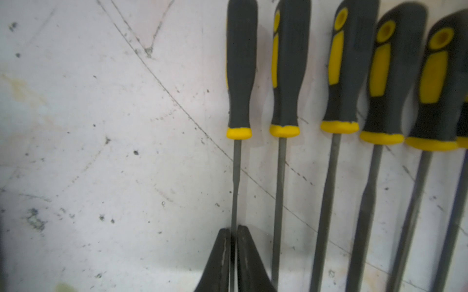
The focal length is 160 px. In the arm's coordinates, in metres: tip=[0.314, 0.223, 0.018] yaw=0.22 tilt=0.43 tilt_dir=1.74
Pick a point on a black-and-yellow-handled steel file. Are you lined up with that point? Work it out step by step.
Black-and-yellow-handled steel file: at (402, 24)
Spot straight below the gripper: (232, 234)
Offset right in the picture ~ 0.077 m
Offset up in the picture ~ 0.102 m
Picture right, in the arm's axes = (cos(yaw), sin(yaw)) = (cos(0.22), sin(0.22)) = (0.976, 0.218)
Picture up, in the arm's axes = (-sin(yaw), cos(yaw)) = (-0.218, 0.976)
Move = offset right * picture right + offset up * picture up = 0.077 * (0.976, 0.218) + 0.102 * (-0.218, 0.976) = (0.053, 0.116) m
Goal = tip + move = (0.314, 0.223) + (0.053, 0.116) = (0.367, 0.339) m
Length of the move = sqrt(0.053**2 + 0.116**2) = 0.128 m
Lined up (within 0.02 m)? 0.128 >= 0.02, so no
